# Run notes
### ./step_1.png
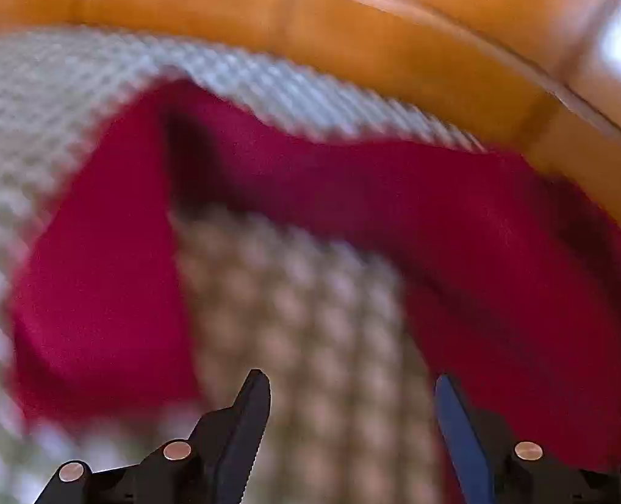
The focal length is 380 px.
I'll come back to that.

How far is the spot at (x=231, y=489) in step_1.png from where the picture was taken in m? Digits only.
0.070
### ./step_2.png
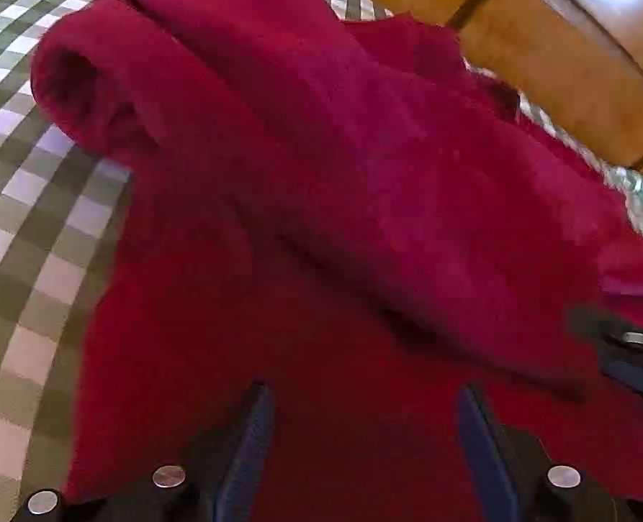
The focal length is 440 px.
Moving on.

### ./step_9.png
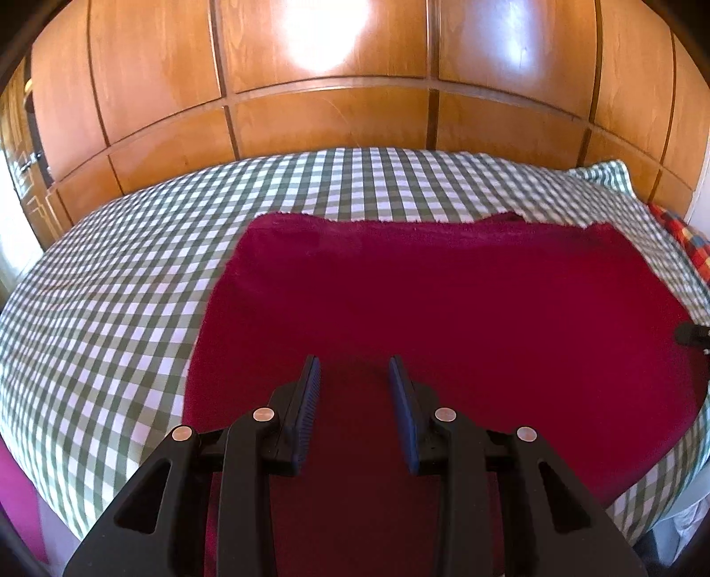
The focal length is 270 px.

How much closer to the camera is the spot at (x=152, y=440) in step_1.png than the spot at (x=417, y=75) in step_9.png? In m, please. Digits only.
0.226
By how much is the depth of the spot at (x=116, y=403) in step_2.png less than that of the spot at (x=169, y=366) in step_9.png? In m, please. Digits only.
0.045
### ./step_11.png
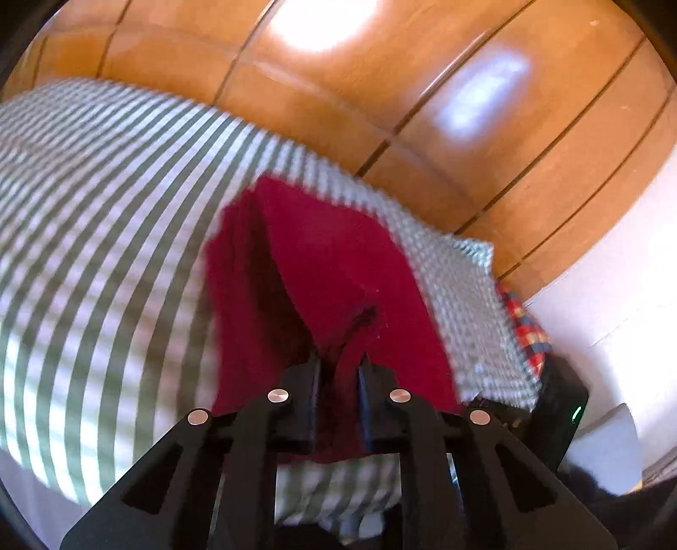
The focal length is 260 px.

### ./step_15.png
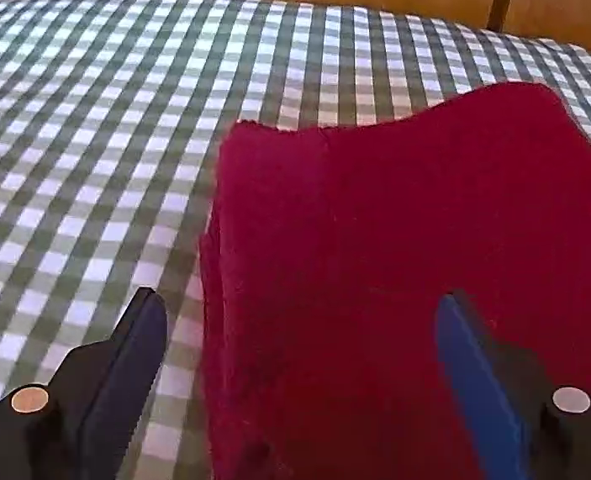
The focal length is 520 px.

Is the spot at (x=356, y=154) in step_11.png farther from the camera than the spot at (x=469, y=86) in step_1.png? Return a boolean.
true
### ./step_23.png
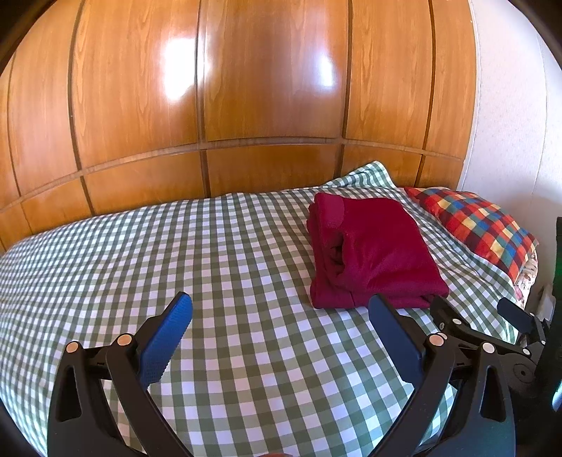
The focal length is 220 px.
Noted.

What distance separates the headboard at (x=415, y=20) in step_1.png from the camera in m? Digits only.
0.409
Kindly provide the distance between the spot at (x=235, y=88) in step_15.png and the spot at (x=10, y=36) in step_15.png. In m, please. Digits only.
0.256
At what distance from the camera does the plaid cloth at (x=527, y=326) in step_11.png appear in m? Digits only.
0.728
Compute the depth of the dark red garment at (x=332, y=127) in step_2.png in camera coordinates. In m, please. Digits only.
0.177
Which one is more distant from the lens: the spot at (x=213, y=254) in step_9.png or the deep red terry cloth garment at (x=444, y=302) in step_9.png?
spot at (x=213, y=254) in step_9.png
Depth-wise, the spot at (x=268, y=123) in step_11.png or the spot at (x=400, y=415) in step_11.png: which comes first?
spot at (x=400, y=415) in step_11.png
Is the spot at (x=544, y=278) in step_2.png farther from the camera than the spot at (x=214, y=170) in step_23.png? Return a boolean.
false
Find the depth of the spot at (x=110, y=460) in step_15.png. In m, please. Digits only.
0.078
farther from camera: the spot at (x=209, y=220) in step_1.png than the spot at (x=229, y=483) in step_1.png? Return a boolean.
true
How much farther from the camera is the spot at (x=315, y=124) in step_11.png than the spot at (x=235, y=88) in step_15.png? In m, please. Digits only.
0.127
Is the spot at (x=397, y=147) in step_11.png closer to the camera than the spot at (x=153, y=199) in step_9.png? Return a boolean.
false
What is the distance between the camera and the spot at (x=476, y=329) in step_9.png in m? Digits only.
0.174
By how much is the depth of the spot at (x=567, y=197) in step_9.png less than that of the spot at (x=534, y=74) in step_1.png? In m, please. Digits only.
0.063
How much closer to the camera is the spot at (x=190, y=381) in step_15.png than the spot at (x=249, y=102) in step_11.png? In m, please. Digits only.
0.235
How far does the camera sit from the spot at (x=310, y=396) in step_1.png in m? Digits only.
0.175
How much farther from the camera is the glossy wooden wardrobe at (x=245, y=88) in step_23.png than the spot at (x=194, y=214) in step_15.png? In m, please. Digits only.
0.124
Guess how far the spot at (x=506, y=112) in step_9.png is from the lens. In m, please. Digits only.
0.384
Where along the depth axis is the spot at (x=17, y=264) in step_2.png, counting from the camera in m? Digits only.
0.138
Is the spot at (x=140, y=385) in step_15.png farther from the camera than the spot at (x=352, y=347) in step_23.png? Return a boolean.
false
